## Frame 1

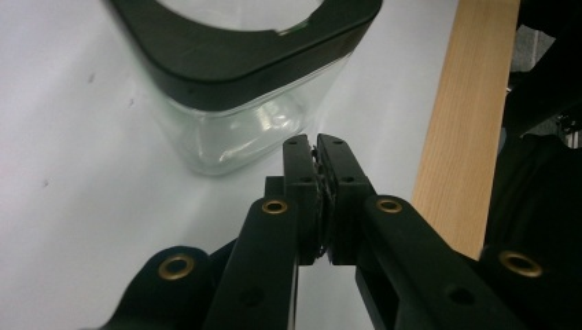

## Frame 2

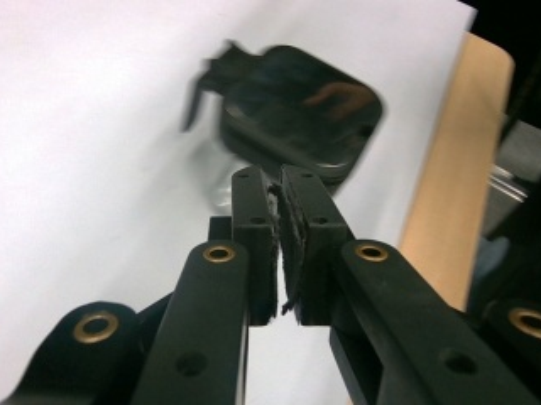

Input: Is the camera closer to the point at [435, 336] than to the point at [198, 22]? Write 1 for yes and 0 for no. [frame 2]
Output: 1
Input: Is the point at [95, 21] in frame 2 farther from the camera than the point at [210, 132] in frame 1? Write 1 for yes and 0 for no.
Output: 1
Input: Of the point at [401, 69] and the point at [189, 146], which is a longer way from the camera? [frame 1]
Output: point at [401, 69]
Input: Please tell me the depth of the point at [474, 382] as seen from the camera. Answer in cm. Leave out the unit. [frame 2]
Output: 4.0
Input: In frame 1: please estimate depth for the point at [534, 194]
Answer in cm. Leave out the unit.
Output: 21.9
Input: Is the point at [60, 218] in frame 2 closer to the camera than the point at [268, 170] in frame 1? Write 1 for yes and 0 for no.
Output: 0
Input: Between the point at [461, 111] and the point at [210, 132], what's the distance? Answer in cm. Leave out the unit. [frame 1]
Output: 16.9
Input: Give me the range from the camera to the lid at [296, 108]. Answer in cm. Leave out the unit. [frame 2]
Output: 18.1
